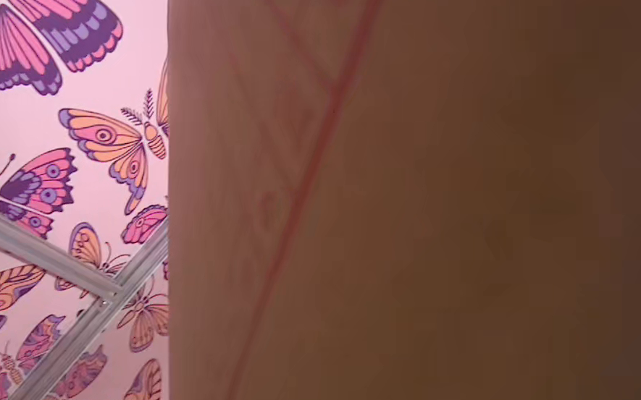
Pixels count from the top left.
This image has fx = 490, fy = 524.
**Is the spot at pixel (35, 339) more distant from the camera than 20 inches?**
yes

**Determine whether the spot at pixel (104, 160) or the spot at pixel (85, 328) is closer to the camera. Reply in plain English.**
The spot at pixel (104, 160).

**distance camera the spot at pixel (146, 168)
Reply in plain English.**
It's 30.7 inches away.

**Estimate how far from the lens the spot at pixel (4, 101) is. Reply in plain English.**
Approximately 20.8 inches.

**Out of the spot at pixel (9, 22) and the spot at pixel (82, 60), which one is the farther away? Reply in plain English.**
The spot at pixel (82, 60) is further away.

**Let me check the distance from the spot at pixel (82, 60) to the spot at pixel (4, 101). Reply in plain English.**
Approximately 4.3 inches.

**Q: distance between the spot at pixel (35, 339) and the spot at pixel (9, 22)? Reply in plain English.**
I'd say 20.4 inches.

